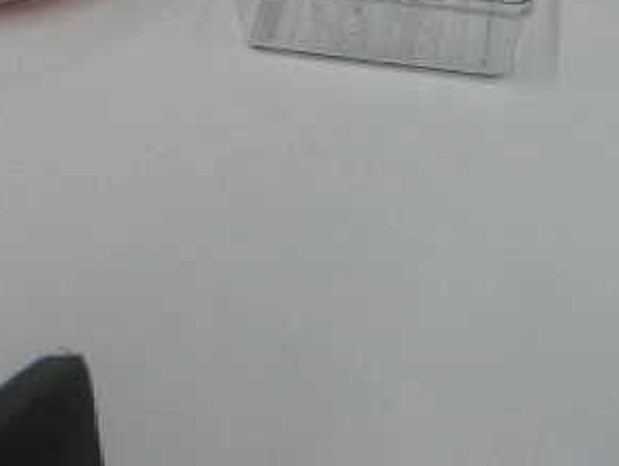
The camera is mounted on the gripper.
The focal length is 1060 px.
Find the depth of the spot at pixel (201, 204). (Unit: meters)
0.431 meters

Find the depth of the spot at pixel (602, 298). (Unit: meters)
0.398 meters

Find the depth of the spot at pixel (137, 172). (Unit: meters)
0.442 meters

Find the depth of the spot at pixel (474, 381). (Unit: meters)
0.382 meters

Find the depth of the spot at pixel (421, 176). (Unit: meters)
0.435 meters

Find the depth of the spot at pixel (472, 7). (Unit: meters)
0.431 meters

